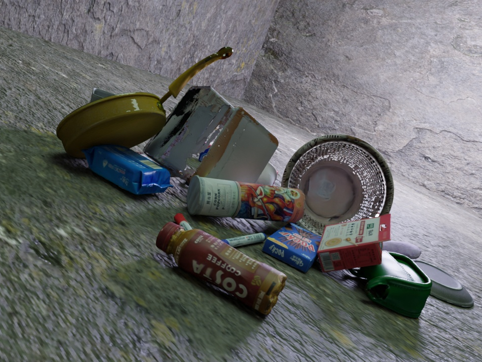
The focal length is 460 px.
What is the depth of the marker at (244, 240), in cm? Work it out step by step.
Edges: (225, 242), (266, 235)
Physical size parallel to the image plane ≈ 7.0 cm
Apparent size = √((266 - 225)² + (242 - 235)²) = 42 px
Distance = focal length · physical size / apparent size = 460 · 7.0 / 42 = 76.7 cm
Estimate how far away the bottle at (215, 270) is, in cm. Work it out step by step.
Edges: (159, 231), (278, 297)
Physical size parallel to the image plane ≈ 17.7 cm
Apparent size = √((278 - 159)² + (297 - 231)²) = 136 px
Distance = focal length · physical size / apparent size = 460 · 17.7 / 136 = 59.9 cm
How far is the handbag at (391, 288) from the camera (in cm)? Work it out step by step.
Edges: (350, 270), (423, 307)
Physical size parallel to the image plane ≈ 14.3 cm
Apparent size = √((423 - 350)² + (307 - 270)²) = 82 px
Distance = focal length · physical size / apparent size = 460 · 14.3 / 82 = 80.2 cm
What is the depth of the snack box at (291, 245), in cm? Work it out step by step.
Edges: (266, 238), (314, 261)
Physical size parallel to the image plane ≈ 9.6 cm
Apparent size = √((314 - 266)² + (261 - 238)²) = 53 px
Distance = focal length · physical size / apparent size = 460 · 9.6 / 53 = 83.3 cm
